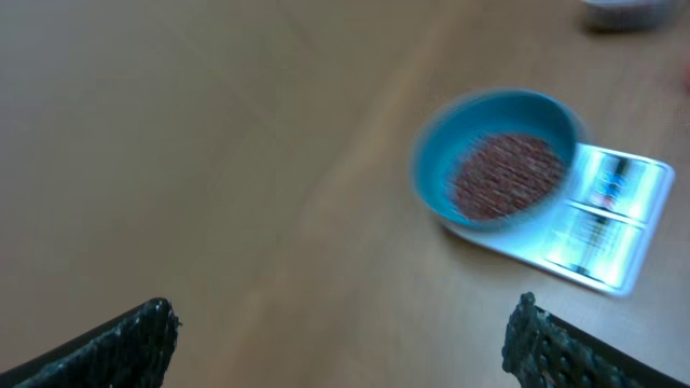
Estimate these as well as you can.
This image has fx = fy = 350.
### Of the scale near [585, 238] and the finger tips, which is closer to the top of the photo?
The scale near [585, 238] is closer to the top edge than the finger tips.

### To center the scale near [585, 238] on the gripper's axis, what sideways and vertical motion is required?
Go 24.7 cm to the right and 12.6 cm down.

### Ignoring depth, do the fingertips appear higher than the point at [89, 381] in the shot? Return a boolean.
True.

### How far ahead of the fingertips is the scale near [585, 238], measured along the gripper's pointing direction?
Something like 23.1 cm.

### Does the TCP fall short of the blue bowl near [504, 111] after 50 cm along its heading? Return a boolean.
False

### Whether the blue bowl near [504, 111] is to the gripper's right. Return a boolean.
True

